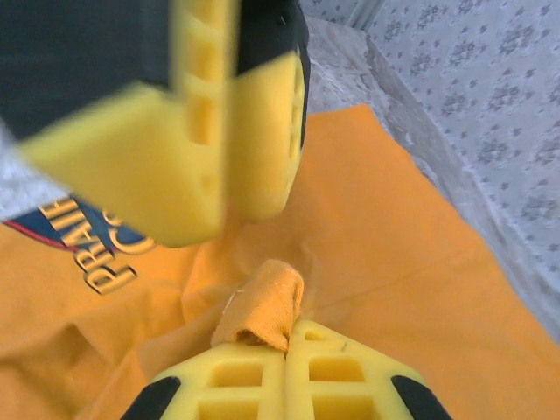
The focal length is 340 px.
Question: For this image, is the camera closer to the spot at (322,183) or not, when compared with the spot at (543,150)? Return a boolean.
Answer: True

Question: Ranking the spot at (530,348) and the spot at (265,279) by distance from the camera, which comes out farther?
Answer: The spot at (530,348) lies farther out.

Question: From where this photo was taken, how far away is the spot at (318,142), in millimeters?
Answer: Maybe 444 mm.

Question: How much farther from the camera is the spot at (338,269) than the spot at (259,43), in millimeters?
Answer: Just about 211 mm.

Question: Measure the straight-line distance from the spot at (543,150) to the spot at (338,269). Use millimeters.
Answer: ~407 mm

